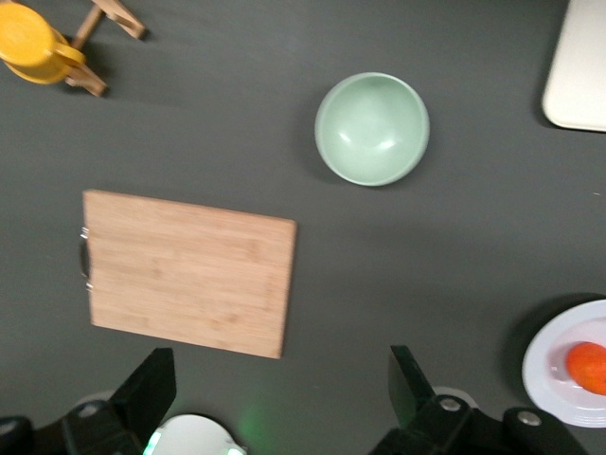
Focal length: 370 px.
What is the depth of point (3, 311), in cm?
66.2
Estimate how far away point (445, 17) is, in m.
0.46
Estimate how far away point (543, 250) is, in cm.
52.6
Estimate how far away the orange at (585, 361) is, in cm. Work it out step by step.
Real span ≈ 6.6 cm
Endpoints: (585, 342), (585, 389)
Span in pixels = 389 - 342 = 47 px
Depth = focal length · real span / span in pixels = 370 · 6.6 / 47 = 52.0 cm
